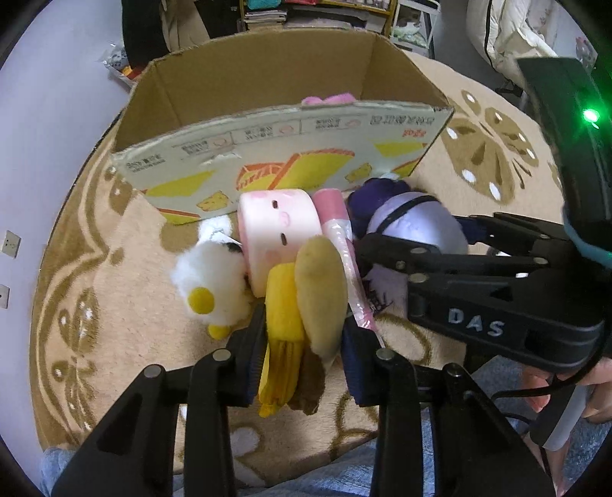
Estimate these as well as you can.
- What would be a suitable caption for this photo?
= A black gripper reaches towards soft toys in front of an open box on a patterned surface.
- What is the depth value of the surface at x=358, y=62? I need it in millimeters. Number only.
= 204
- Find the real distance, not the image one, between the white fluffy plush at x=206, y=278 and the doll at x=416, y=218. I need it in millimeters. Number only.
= 135
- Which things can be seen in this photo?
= An open cardboard box, several plush toys, a patterned beige covering, black gripper jaws, a second black device marked DAS and part of a person's hand are in view.
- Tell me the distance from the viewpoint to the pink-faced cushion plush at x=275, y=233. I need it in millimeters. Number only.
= 149
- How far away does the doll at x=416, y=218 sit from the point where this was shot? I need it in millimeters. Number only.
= 134
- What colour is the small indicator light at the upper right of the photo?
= Bright green
